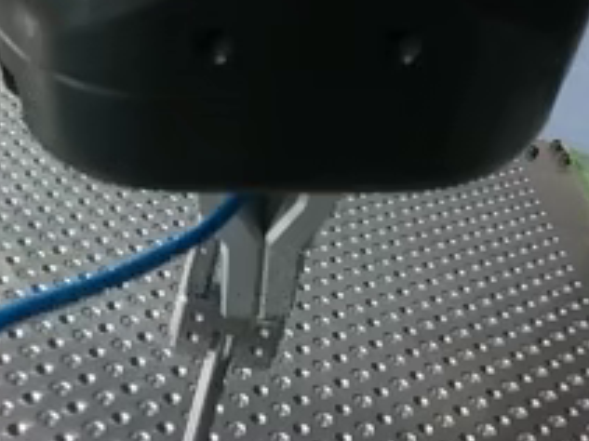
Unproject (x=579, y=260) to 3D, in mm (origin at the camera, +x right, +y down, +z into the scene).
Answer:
(195, 29, 615)

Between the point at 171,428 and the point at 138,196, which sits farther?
the point at 138,196

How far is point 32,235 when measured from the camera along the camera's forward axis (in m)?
0.47

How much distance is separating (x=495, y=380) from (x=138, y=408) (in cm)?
19.6

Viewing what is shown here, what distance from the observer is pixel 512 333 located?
506 mm

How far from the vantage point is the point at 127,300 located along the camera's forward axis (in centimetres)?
43.6

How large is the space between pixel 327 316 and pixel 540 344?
12.5 centimetres

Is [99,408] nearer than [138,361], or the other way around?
[99,408]

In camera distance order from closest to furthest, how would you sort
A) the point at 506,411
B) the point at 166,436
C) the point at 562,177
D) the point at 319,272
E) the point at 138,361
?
the point at 166,436 → the point at 138,361 → the point at 506,411 → the point at 319,272 → the point at 562,177

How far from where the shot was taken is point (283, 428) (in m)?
0.38

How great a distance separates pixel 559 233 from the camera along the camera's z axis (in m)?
0.65

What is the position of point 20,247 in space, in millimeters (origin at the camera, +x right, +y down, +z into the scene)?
(-150, 14, 453)

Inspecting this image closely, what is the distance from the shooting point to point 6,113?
59.7 cm

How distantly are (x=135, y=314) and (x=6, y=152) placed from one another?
185 mm

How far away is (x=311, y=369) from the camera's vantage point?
0.42 m

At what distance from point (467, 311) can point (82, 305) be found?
0.749 feet

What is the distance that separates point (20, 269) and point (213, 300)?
23.4 centimetres

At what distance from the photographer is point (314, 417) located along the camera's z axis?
0.40 m

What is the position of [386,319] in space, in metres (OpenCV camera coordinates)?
(0.051, 0.056, 0.483)

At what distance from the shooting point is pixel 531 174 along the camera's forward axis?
2.426 feet

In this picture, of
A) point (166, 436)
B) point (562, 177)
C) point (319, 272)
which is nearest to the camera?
point (166, 436)

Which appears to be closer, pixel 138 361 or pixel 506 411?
pixel 138 361

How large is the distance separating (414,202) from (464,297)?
12.0cm
